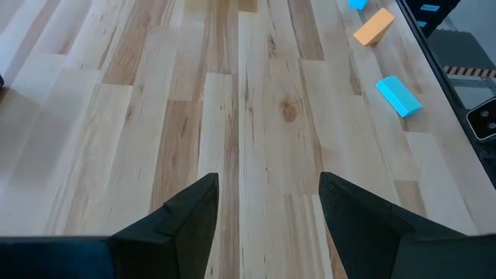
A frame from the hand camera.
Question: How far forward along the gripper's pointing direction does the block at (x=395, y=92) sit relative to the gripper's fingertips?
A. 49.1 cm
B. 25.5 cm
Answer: B. 25.5 cm

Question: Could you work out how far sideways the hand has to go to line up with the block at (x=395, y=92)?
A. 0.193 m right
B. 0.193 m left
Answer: A. 0.193 m right

